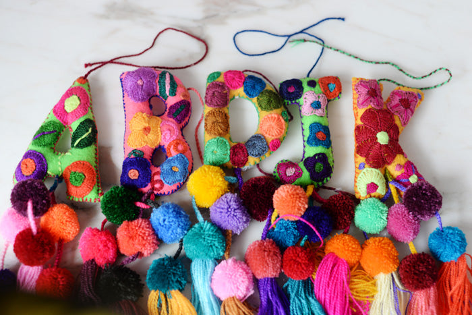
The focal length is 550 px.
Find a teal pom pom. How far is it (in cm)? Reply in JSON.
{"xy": [204, 241], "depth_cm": 38.1}
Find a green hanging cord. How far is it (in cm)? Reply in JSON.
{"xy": [390, 63], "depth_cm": 46.2}
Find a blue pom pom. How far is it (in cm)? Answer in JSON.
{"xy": [170, 222], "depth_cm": 38.6}
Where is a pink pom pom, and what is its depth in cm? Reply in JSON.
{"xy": [232, 280], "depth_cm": 37.2}
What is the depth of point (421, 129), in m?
0.443
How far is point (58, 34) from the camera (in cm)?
46.3
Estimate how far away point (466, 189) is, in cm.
42.5
